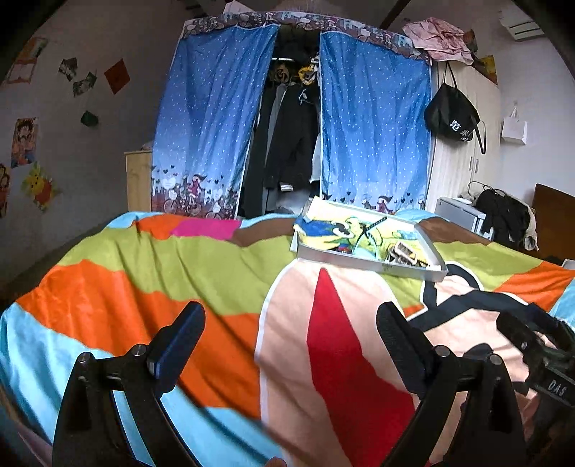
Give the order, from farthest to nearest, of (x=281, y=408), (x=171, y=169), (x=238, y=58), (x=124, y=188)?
(x=124, y=188)
(x=171, y=169)
(x=238, y=58)
(x=281, y=408)

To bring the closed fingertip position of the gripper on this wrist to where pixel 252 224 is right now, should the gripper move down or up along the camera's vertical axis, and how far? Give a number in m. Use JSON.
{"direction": "up", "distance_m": 0.086}

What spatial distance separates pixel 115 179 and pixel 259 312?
1992 millimetres

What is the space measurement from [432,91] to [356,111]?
573mm

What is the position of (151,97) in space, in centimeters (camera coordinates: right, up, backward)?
(-140.9, 147.4, -156.4)

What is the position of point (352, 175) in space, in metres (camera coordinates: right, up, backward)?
(0.345, 0.360, -1.122)

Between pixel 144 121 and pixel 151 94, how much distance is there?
0.31 meters

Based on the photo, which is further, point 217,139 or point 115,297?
point 217,139

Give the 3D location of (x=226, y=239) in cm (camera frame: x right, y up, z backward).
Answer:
(-16.2, 0.8, -55.9)

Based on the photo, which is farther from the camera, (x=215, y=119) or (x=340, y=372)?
(x=215, y=119)

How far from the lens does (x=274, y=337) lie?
31.8cm

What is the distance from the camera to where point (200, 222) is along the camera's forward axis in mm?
639

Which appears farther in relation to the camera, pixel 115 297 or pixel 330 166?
pixel 330 166

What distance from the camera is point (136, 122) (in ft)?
5.39

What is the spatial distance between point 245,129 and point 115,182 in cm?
140.3

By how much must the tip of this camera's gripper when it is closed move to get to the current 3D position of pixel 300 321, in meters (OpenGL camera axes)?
(0.020, -0.096, -0.218)

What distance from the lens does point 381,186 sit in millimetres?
1113

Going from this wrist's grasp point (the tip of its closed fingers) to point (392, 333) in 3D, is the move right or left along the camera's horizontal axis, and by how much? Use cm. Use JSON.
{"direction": "right", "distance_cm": 4.7}

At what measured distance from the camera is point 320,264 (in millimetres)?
432

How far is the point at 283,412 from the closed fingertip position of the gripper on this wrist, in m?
0.17

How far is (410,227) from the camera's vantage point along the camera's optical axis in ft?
1.98

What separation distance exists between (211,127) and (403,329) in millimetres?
1232

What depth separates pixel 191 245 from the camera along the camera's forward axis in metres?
0.49

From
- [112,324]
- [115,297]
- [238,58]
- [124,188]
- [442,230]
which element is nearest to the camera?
[112,324]

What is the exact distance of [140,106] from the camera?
1577mm

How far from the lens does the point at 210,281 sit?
1.326 feet

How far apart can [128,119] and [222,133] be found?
1583 mm
